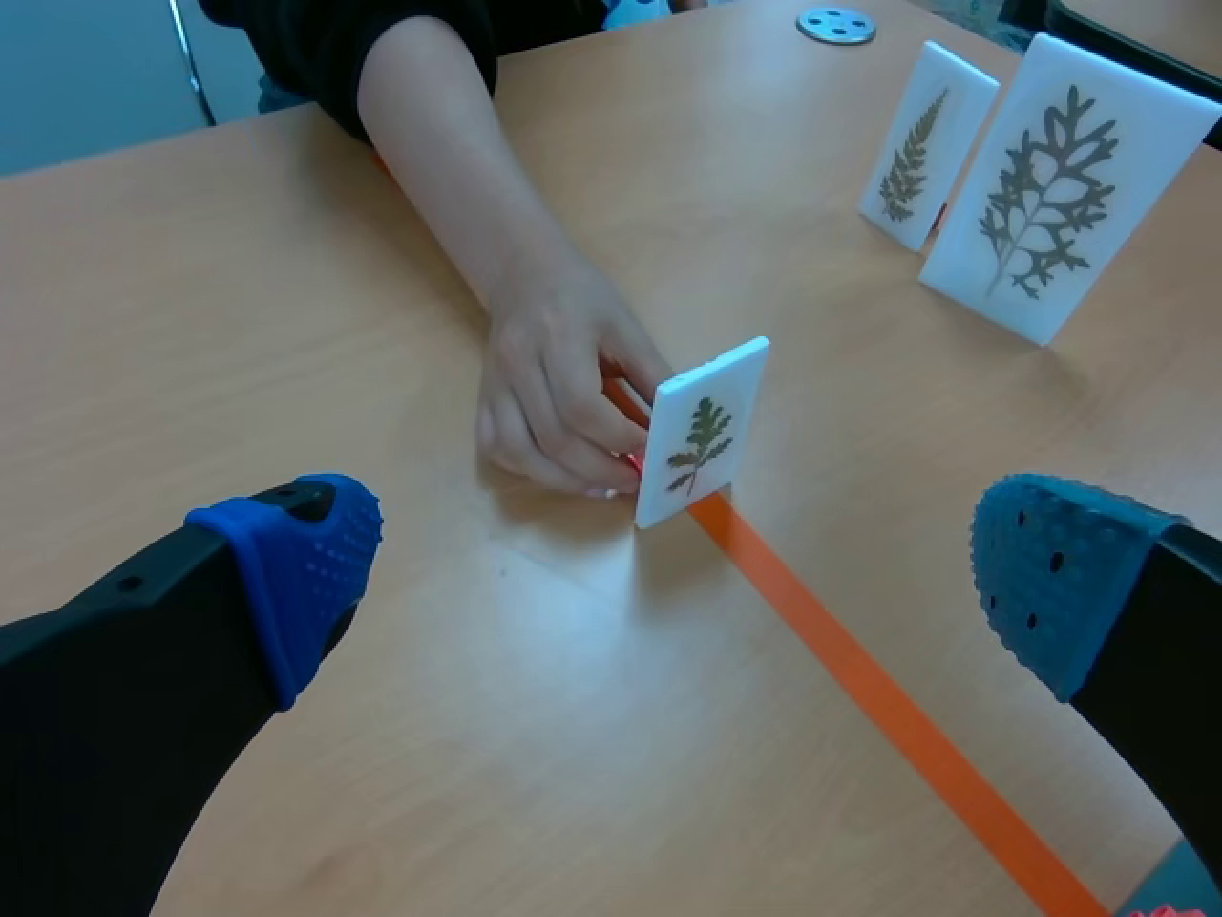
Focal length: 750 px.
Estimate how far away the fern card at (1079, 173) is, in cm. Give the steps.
Real span: about 14.5 cm
Endpoints: (1004, 324), (1130, 71)
Apparent span = sqrt((1130 - 1004)^2 + (324 - 71)^2) = 283 px
Depth = focal length * real span / apparent span = 750 * 14.5 / 283 = 38.4 cm
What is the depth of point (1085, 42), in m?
0.749
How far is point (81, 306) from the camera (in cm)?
42.5
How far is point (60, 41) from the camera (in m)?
0.830
